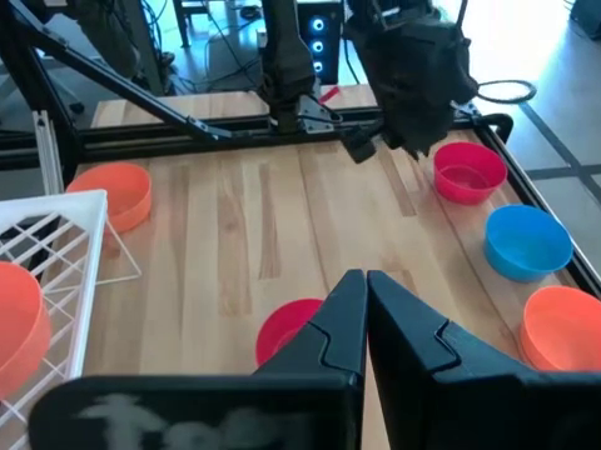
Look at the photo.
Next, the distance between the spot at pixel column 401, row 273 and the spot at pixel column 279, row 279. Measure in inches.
6.6 in

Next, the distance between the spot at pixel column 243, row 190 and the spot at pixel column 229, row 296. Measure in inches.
7.8 in

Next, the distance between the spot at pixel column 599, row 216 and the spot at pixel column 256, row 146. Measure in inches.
71.5 in

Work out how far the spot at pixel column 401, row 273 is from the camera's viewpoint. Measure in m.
0.563 m

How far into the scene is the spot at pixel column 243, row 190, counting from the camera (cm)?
67.7 cm

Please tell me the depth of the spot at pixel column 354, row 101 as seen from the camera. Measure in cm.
82.0 cm

